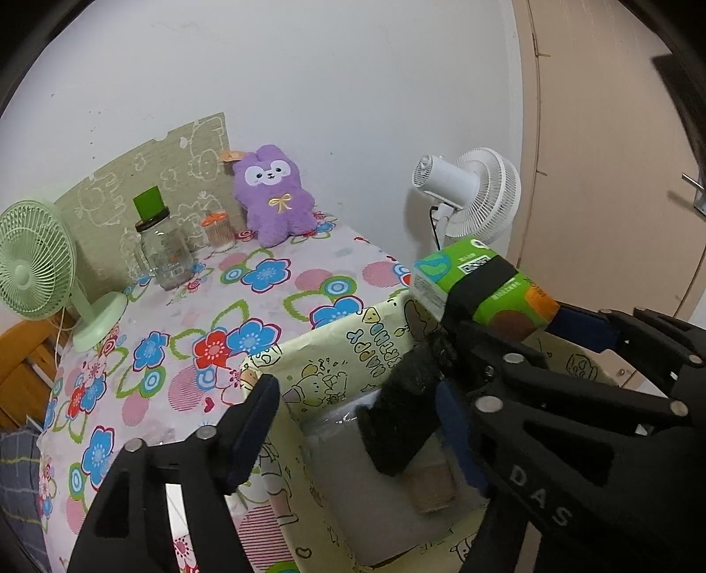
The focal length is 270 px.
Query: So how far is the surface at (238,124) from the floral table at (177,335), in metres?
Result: 0.437 m
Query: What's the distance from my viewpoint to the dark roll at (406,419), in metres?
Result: 0.155 m
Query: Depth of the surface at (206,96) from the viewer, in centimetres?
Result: 35.9 cm
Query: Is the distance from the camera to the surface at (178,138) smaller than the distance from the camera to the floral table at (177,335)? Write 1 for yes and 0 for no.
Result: 0
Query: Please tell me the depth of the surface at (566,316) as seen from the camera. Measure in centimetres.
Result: 11.1 cm
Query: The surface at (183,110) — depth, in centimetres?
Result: 35.2 cm
